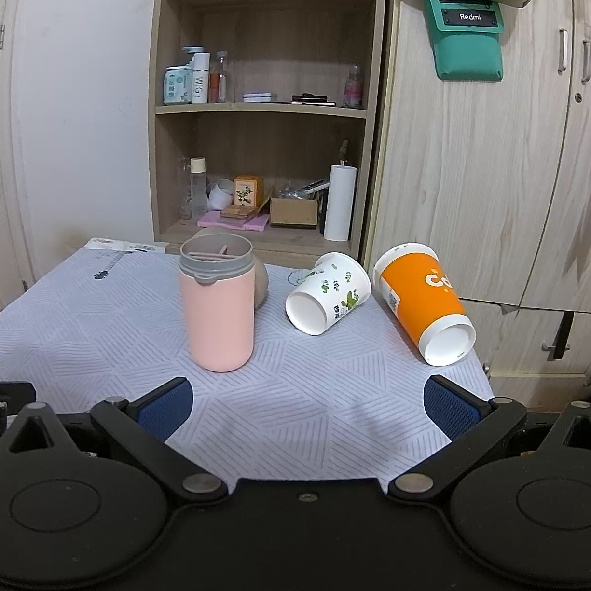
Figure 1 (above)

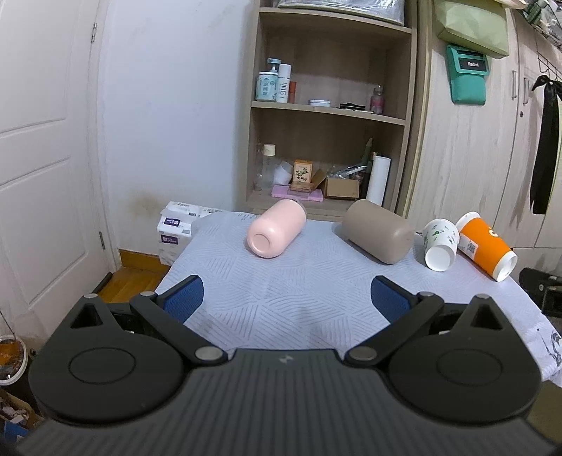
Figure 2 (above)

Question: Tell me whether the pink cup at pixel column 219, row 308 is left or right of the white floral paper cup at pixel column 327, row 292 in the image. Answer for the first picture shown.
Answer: left

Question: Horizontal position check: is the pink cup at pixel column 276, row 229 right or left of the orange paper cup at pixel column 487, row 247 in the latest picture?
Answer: left

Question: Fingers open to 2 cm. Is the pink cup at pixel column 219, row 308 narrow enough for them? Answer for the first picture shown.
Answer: no

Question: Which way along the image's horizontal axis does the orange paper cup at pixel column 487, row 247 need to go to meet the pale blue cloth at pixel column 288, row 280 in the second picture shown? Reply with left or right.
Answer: left

